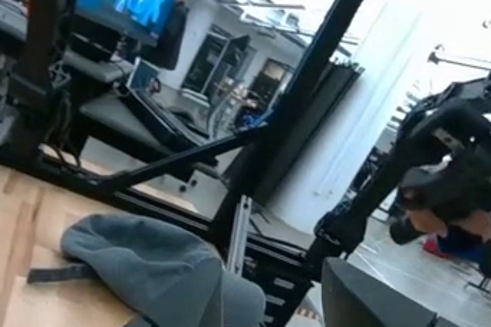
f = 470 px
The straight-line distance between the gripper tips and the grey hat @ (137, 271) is 37cm.
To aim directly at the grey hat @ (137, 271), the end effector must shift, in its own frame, down.
